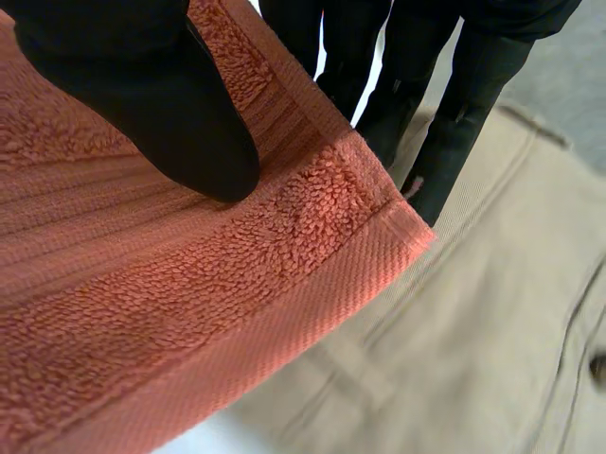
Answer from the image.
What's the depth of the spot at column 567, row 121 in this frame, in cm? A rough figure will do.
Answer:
50
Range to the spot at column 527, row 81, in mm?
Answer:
505
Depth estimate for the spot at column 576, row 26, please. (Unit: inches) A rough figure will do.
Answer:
18
